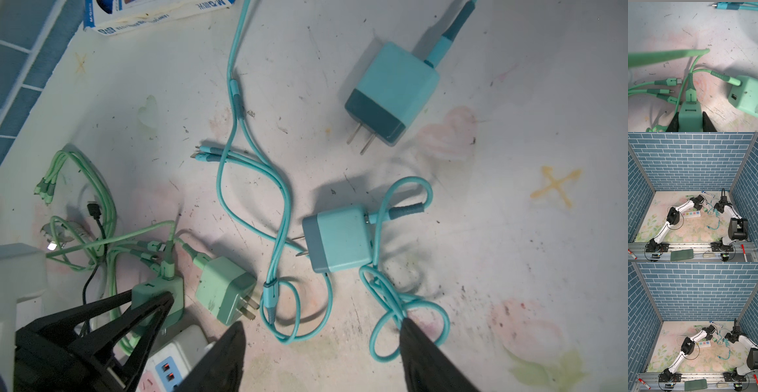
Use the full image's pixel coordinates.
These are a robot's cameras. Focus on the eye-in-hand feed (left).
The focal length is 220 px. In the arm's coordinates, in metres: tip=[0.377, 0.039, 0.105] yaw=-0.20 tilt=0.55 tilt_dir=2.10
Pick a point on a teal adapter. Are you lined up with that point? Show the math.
Teal adapter: pixel (340, 239)
Where the gripper would land: (354, 271)
Gap right in the picture ~ -0.008 m
Gap up in the picture ~ 0.024 m
Picture right, in the arm's axes = (cos(yaw), sin(yaw)) = (cos(-0.20), sin(-0.20)) = (0.980, -0.199)
Picture up, in the arm's axes = (-sin(yaw), cos(yaw)) = (0.199, 0.980)
Move = gap right * picture right + gap up * picture up = -0.008 * (0.980, -0.199) + 0.024 * (0.199, 0.980) = (-0.003, 0.025) m
Target = tip + move = (0.377, 0.039) + (-0.003, 0.025) = (0.374, 0.064) m
Distance to move = sqrt((-0.003)**2 + 0.025**2) = 0.025 m
Lined up (within 0.02 m)? 0.025 >= 0.02, so no
